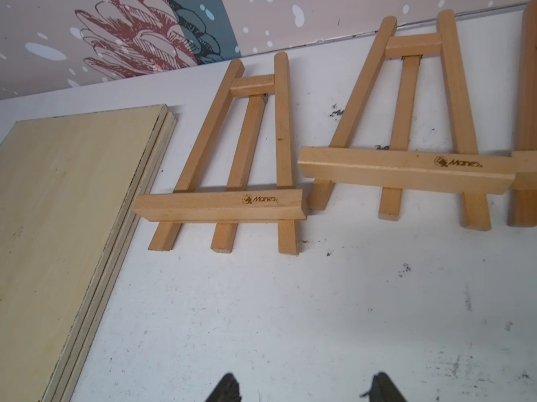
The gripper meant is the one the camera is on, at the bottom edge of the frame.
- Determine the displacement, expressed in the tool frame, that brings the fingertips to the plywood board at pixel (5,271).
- 36.2 cm to the left, 10.1 cm down, 20.9 cm forward.
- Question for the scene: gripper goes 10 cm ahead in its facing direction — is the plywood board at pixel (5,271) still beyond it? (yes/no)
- Yes.
